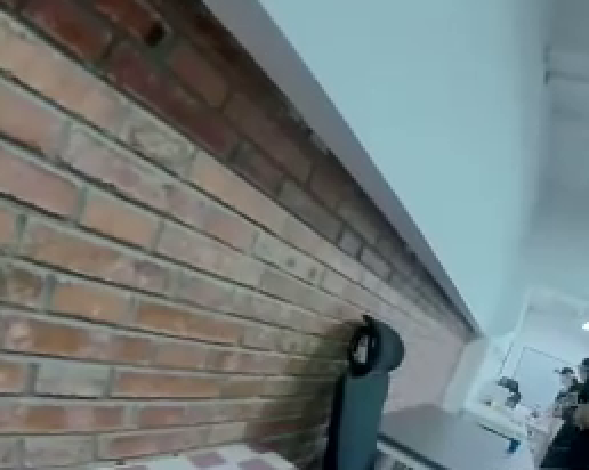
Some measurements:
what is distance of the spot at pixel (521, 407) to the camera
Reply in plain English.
From the lens, the spot at pixel (521, 407) is about 3.23 meters away.
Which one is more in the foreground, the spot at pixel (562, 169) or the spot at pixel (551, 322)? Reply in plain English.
Looking at the spot at pixel (562, 169) and the spot at pixel (551, 322), the camera sits closer to the spot at pixel (562, 169).
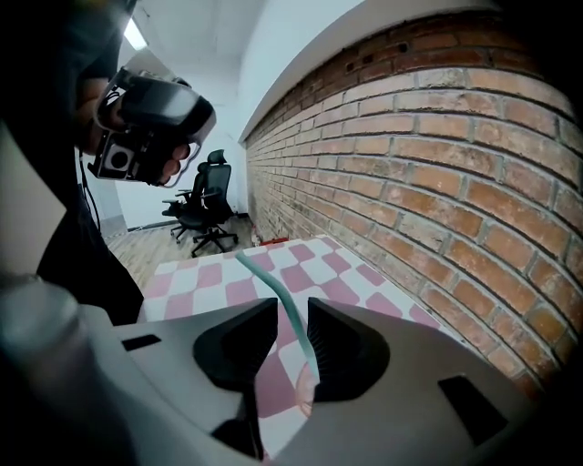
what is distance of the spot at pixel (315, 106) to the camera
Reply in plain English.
From the lens, the spot at pixel (315, 106) is about 0.46 meters away.
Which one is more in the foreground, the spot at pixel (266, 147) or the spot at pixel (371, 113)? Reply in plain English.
Looking at the spot at pixel (266, 147) and the spot at pixel (371, 113), the camera sits closer to the spot at pixel (371, 113).
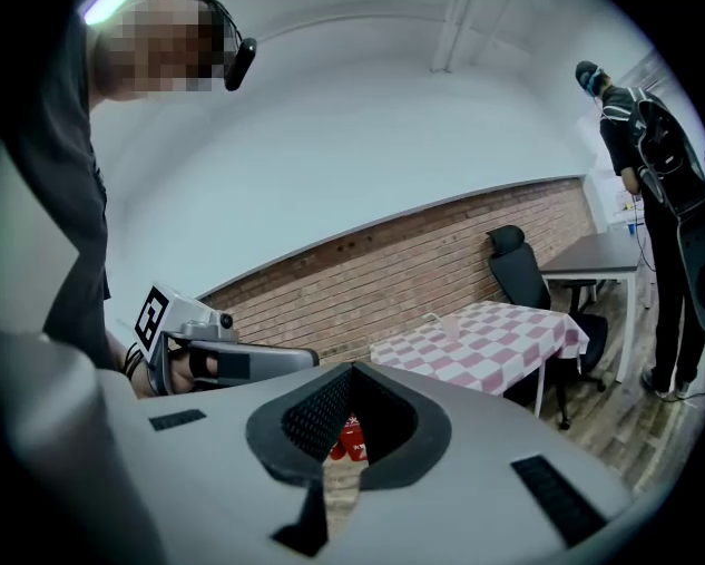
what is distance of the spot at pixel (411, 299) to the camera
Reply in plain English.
From the lens, the spot at pixel (411, 299) is about 1.00 meters away.
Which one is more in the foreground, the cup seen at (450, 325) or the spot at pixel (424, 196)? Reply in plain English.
Looking at the cup seen at (450, 325) and the spot at pixel (424, 196), the camera sits closer to the cup seen at (450, 325).
